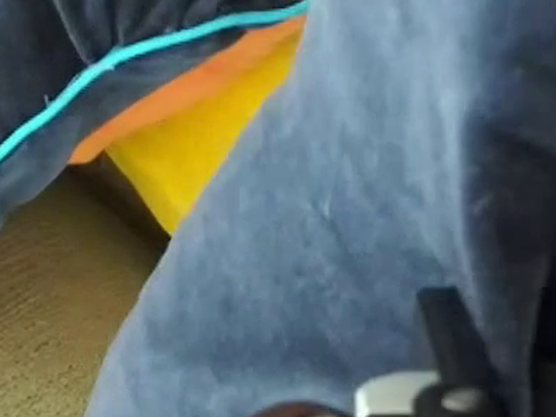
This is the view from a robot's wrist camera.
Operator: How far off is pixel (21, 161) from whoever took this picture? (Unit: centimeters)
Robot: 33.9
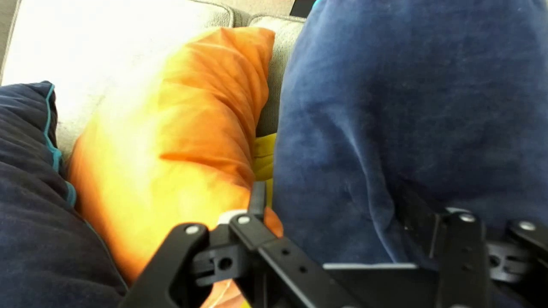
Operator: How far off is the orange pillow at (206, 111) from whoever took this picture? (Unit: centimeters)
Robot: 23.8
